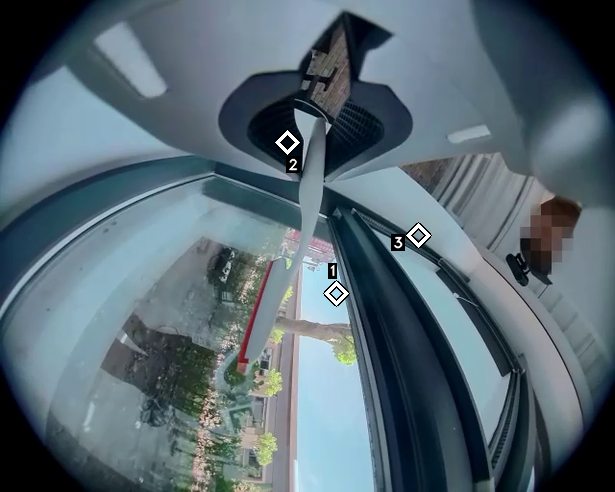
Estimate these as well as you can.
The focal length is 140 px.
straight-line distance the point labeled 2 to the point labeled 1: 0.320 meters
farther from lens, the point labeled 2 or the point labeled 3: The point labeled 3
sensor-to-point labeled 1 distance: 0.337 meters
